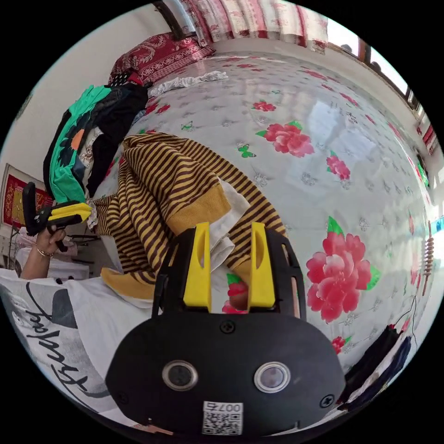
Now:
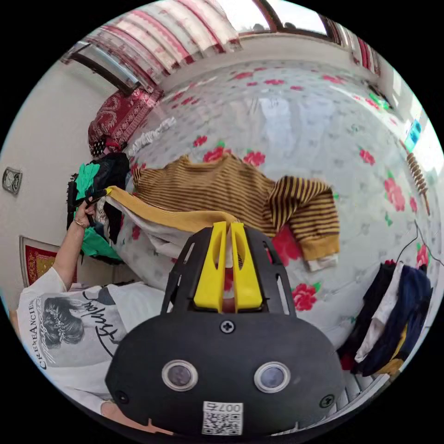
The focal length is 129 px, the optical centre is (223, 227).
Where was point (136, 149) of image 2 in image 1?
[163, 89]
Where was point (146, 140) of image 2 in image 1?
[181, 84]
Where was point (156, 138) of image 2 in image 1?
[194, 84]
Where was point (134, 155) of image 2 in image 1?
[157, 95]
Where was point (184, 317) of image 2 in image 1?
on the gripper
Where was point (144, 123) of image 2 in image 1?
[181, 71]
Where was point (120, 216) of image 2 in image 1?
[110, 161]
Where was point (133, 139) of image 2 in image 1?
[162, 81]
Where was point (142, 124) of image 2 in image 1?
[179, 71]
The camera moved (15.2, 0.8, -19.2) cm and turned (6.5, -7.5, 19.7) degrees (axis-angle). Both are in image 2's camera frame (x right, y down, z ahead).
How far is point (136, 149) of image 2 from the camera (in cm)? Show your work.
Same point in image 1: (163, 89)
Lens distortion: too large to triangulate
Estimated depth ≈ 83.3 cm
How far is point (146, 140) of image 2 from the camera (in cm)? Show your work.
Same point in image 1: (181, 84)
Lens distortion: too large to triangulate
Estimated depth ≈ 76.9 cm
